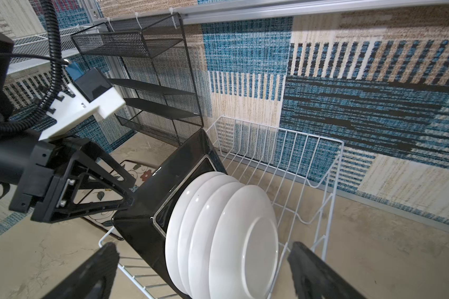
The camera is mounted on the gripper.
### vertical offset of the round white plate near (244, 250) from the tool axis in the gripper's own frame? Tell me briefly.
Move 130 mm down.

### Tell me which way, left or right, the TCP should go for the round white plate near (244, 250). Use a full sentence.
The side of the gripper that the round white plate near (244, 250) is on is the right.

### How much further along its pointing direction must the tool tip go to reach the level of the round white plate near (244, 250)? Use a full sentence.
The approach depth from the fingertips to the round white plate near (244, 250) is about 97 mm.

